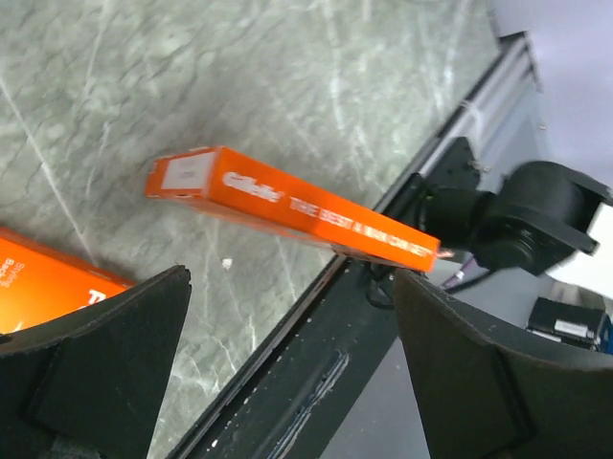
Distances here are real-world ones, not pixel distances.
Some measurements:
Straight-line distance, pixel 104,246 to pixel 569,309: 653 millimeters.
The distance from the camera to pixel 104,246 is 227 millimeters.
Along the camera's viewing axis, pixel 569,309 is 581 millimeters out.
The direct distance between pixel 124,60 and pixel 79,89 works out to 31 millimeters.
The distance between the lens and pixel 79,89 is 209 millimeters.
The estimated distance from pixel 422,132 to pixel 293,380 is 278 millimeters.
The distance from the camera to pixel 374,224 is 222 millimeters.
